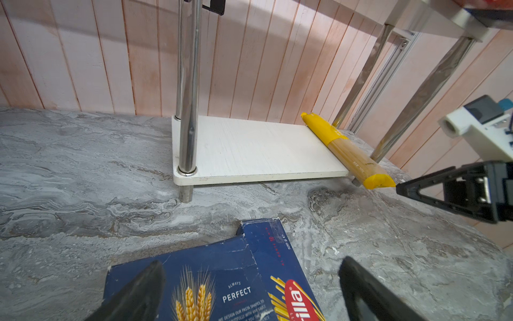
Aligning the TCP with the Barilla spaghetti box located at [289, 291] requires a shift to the right.
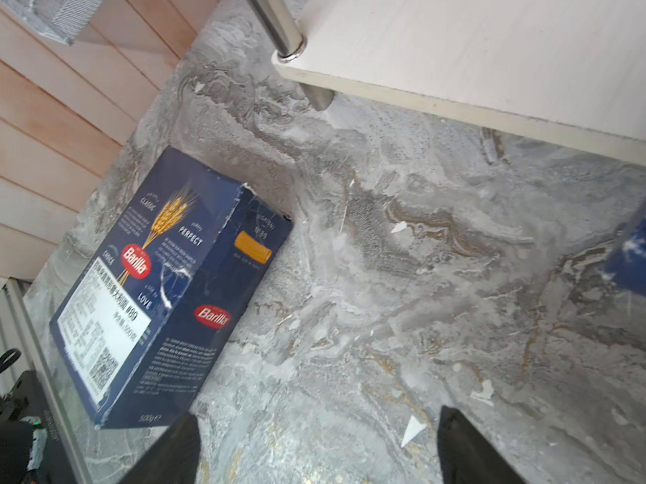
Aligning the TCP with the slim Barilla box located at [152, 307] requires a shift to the left.
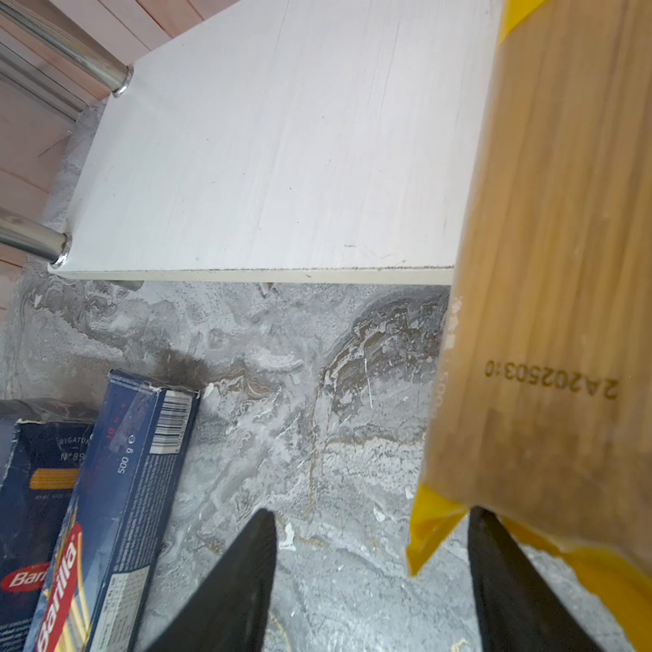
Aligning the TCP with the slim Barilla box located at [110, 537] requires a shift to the left.
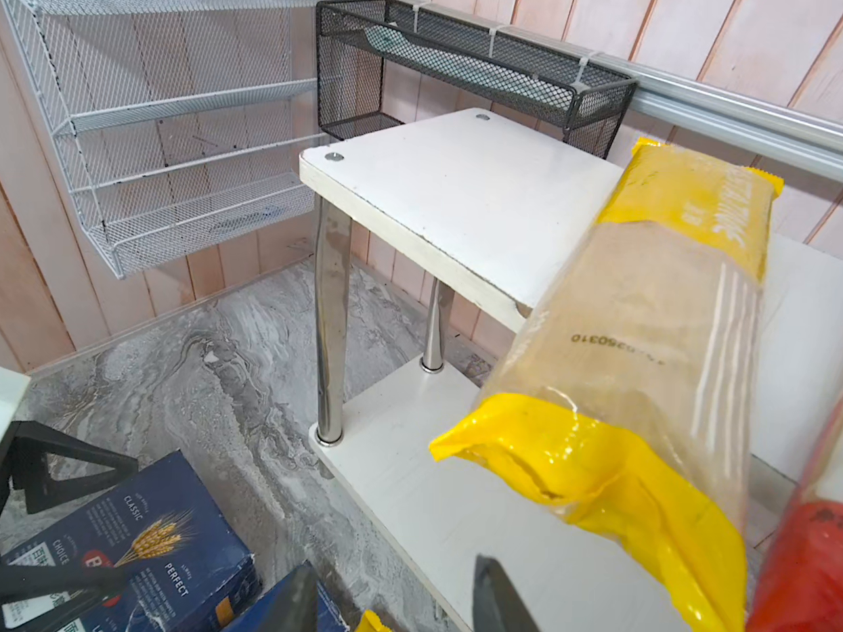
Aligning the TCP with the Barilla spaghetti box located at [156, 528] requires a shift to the left.
